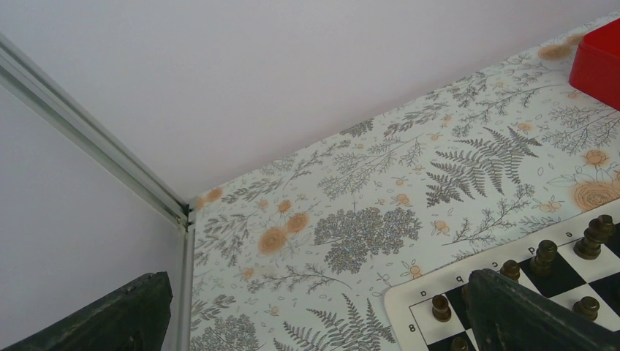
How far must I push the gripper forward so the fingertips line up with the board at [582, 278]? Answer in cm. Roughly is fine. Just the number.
14
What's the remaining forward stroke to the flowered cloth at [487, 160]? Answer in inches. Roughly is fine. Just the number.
11
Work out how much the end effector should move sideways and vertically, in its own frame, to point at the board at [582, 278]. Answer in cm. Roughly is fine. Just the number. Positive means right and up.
23, -13
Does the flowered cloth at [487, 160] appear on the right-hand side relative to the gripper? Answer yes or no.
yes
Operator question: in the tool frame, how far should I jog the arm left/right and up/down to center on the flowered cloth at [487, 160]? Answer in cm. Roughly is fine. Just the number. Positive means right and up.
21, -8
